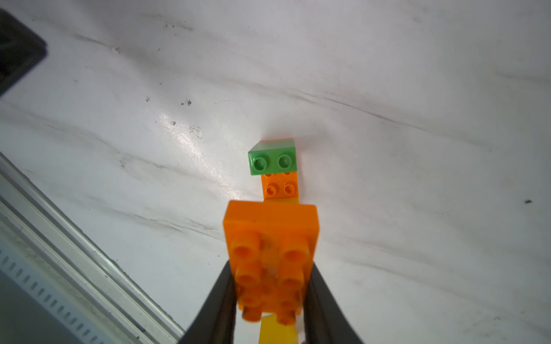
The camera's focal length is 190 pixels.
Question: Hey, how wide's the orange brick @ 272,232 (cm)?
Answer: 3.0

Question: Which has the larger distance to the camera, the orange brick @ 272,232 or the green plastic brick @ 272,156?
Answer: green plastic brick

